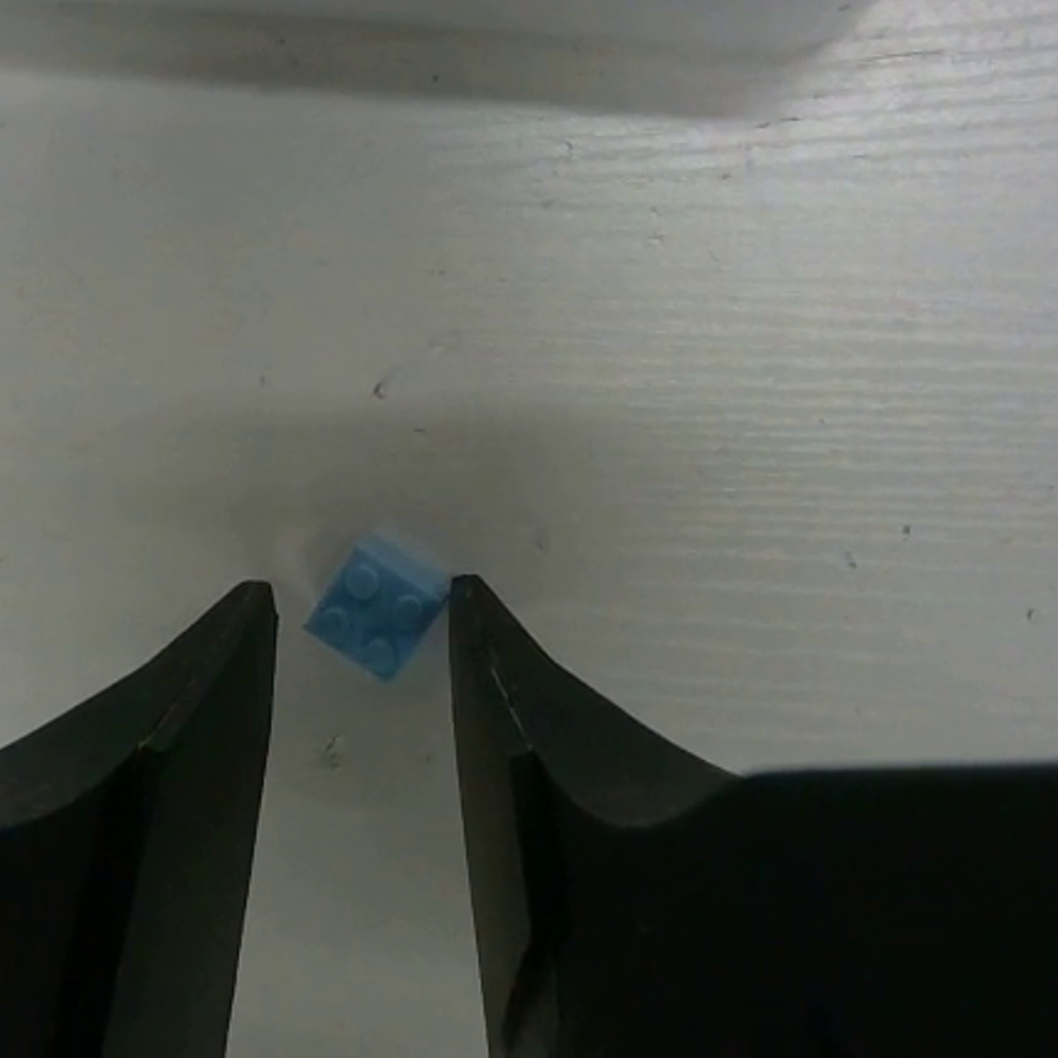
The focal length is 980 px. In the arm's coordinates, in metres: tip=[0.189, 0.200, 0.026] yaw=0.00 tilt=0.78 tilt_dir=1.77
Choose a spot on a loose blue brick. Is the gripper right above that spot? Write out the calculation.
Loose blue brick: at (381, 605)
Where the gripper would land: (360, 599)
Error right in the image ~ 0.003 m
Error up in the image ~ -0.001 m
Image right, in the arm's axes = (cos(yaw), sin(yaw)) = (cos(0.00), sin(0.00)) = (1.000, 0.000)
Image up, in the arm's axes = (-sin(yaw), cos(yaw)) = (0.000, 1.000)
Move = error right * image right + error up * image up = 0.003 * (1.000, 0.000) + (-0.001) * (0.000, 1.000) = (0.003, -0.001) m
Goal = tip + move = (0.189, 0.200) + (0.003, -0.001) = (0.192, 0.199) m
Distance to move = sqrt(0.003**2 + (-0.001)**2) = 0.003 m
Lined up (within 0.02 m)? 0.003 < 0.02, so yes
